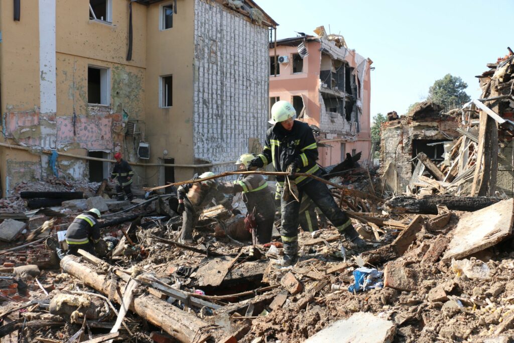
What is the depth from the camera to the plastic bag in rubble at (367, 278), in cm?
420.3
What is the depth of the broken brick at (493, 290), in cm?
353.3
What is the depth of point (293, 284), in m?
4.461
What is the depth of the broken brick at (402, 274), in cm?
400.8
